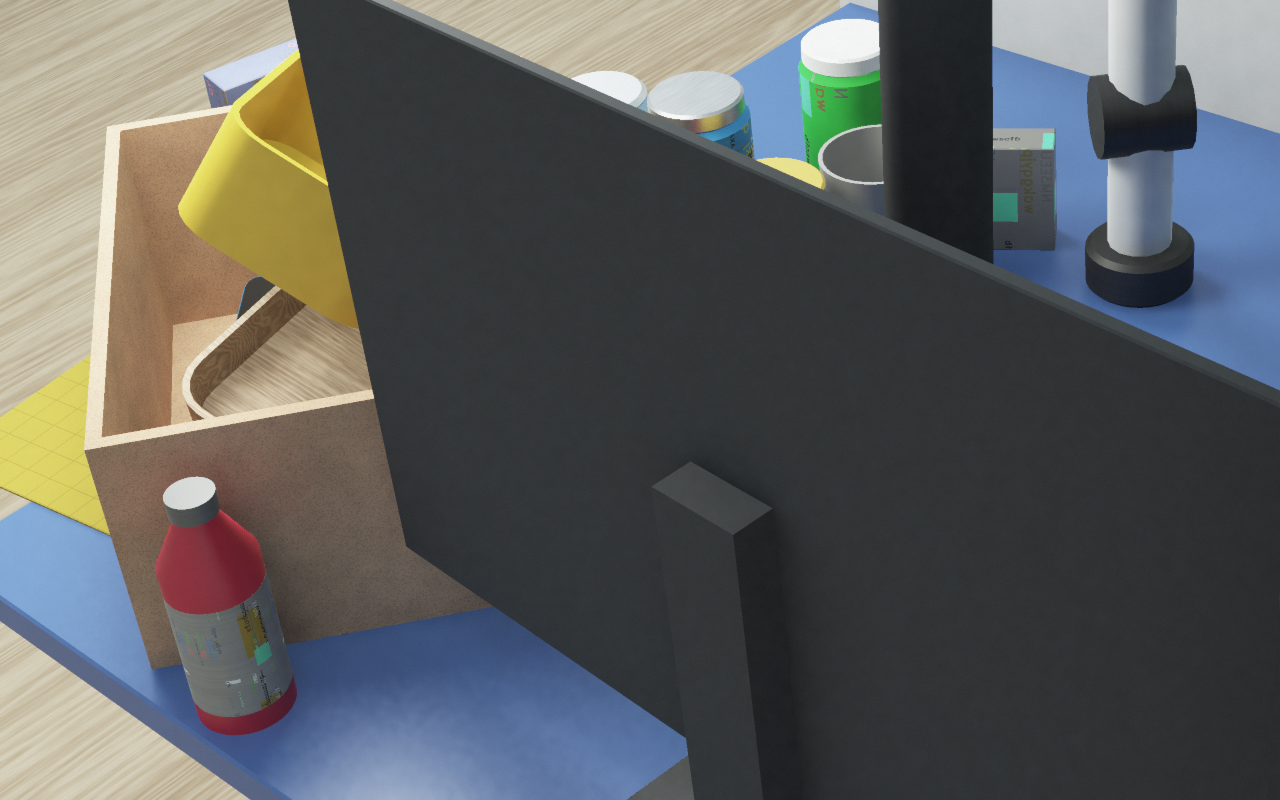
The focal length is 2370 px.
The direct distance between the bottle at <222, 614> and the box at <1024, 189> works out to 0.68m.
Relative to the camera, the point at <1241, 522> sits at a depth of 0.85m.
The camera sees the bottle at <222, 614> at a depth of 1.36m.
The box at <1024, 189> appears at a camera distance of 1.71m.
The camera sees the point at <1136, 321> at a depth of 1.66m.
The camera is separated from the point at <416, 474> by 1.36m.
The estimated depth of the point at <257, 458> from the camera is 1.39m.
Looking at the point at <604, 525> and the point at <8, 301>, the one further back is the point at <8, 301>.
